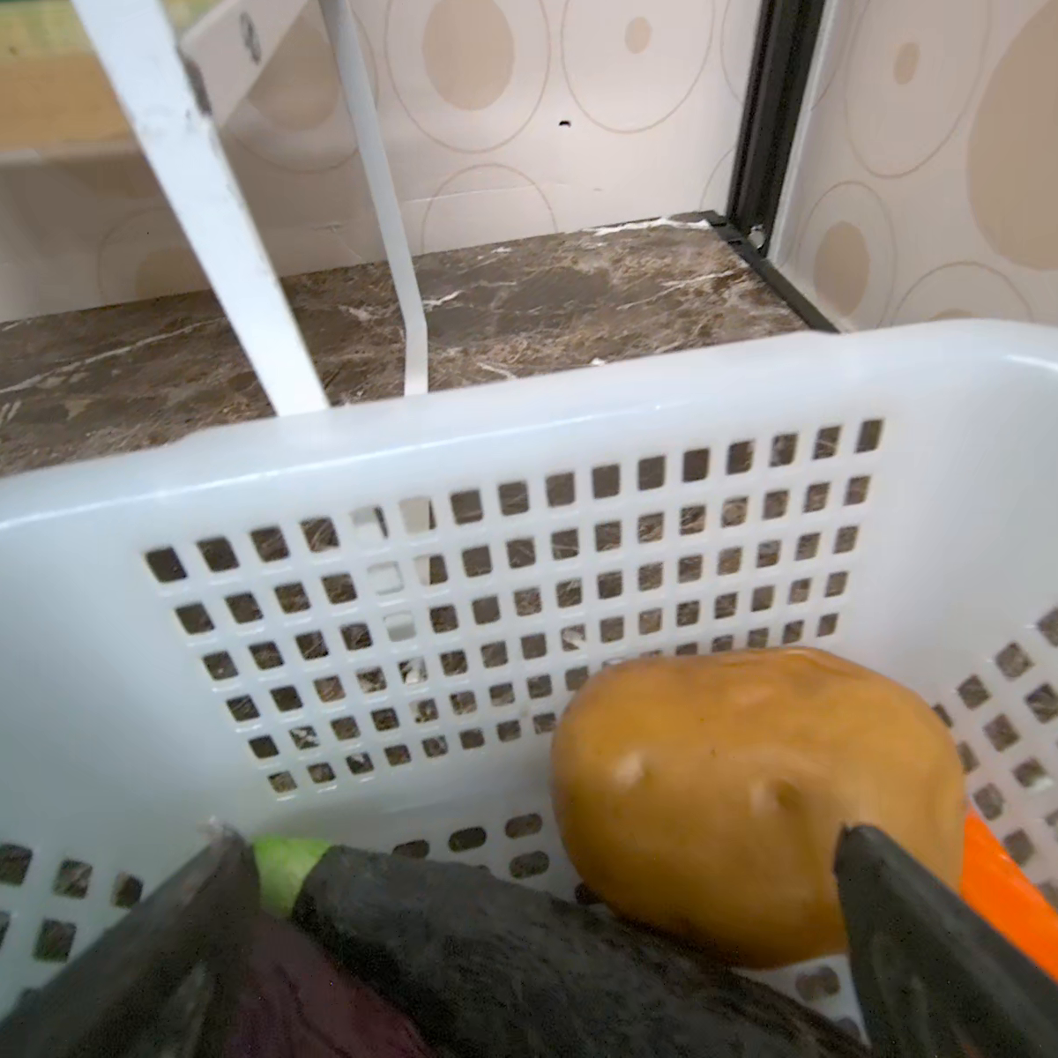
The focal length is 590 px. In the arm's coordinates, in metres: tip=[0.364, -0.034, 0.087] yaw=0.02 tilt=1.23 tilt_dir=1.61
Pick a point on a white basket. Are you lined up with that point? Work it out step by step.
White basket: at (986, 504)
Going straight down, the gripper lands at: (551, 919)
Error right in the picture ~ 0.104 m
Error up in the picture ~ 0.070 m
Picture right, in the arm's axes = (cos(yaw), sin(yaw)) = (cos(0.02), sin(0.02)) = (1.000, 0.020)
Picture up, in the arm's axes = (-sin(yaw), cos(yaw)) = (-0.020, 1.000)
Move = error right * picture right + error up * picture up = 0.104 * (1.000, 0.020) + 0.070 * (-0.020, 1.000) = (0.103, 0.072) m
New position = tip + move = (0.364, -0.034) + (0.103, 0.072) = (0.467, 0.038) m
Length of the move = sqrt(0.103**2 + 0.072**2) = 0.126 m
Lined up (within 0.02 m)? 0.126 >= 0.02, so no
